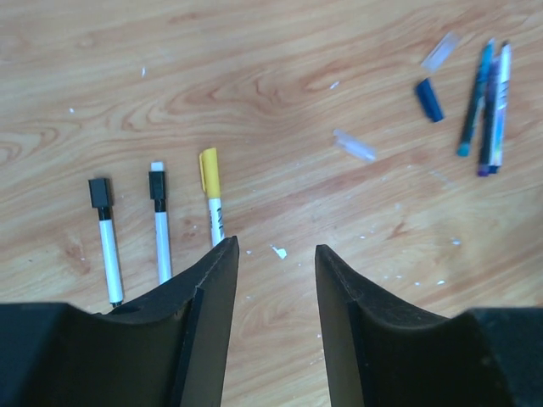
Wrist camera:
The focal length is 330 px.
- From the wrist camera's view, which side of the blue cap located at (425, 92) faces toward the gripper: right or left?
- left
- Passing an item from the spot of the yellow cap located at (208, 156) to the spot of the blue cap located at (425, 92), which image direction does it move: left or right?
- right
